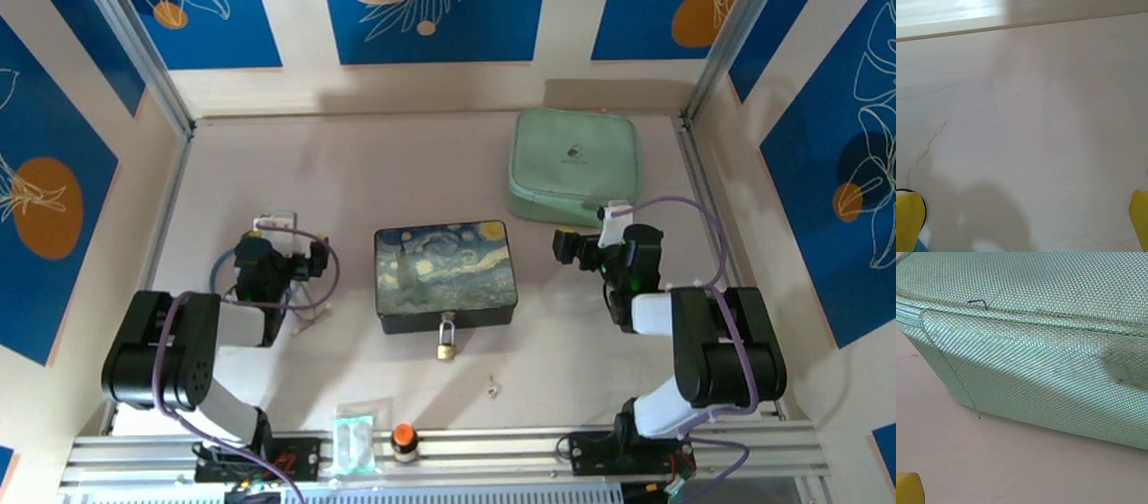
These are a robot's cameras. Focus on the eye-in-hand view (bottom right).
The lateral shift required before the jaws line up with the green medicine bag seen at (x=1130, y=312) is 2.3 cm right.
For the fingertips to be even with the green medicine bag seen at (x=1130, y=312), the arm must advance 4.7 cm.
